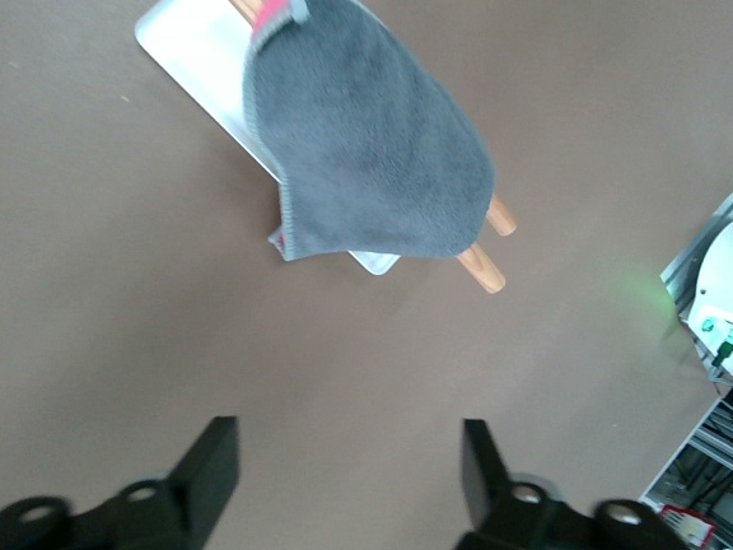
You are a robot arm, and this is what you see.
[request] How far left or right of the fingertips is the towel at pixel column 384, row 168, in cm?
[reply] right 1.2
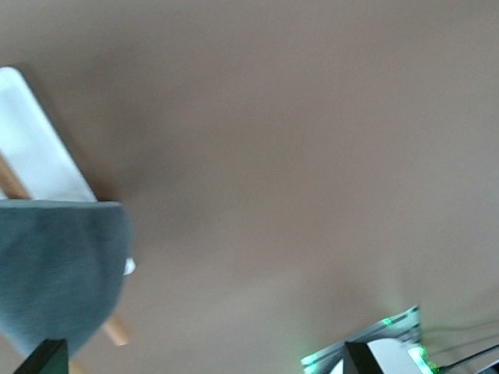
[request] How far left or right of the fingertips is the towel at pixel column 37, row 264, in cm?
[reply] left 13.2
